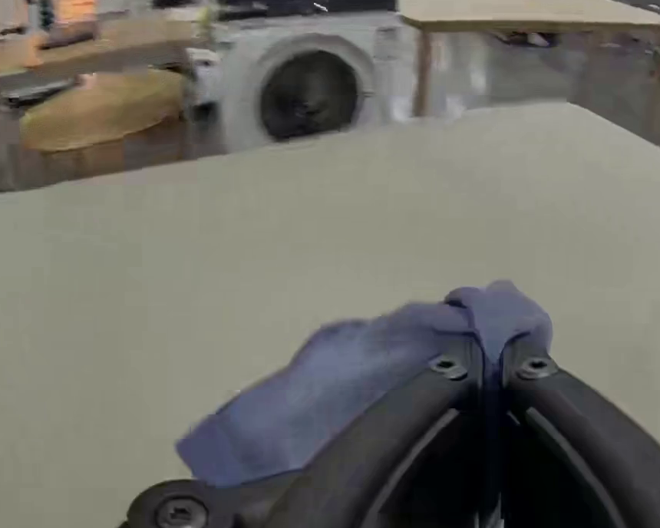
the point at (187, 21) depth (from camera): 1240 millimeters
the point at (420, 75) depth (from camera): 1408 millimeters
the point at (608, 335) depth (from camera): 455 millimeters
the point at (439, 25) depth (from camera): 1225 millimeters
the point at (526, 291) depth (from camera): 534 millimeters
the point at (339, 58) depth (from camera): 1262 millimeters
